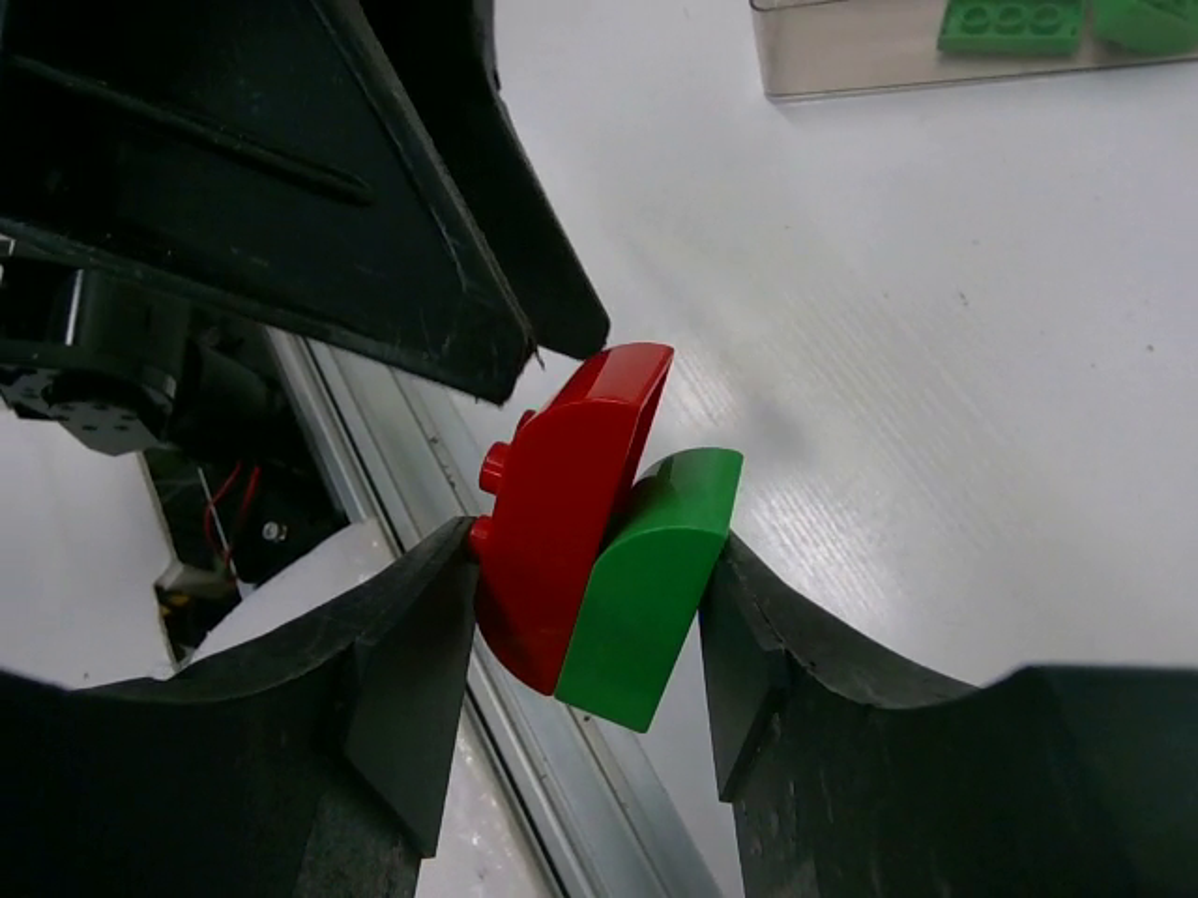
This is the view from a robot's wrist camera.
* **object width the red lego @ <564, 515>:** 0.024 m
* **the red lego @ <564, 515> len:** 0.059 m
* **the green lego @ <646, 590> z distance from camera:** 0.125 m
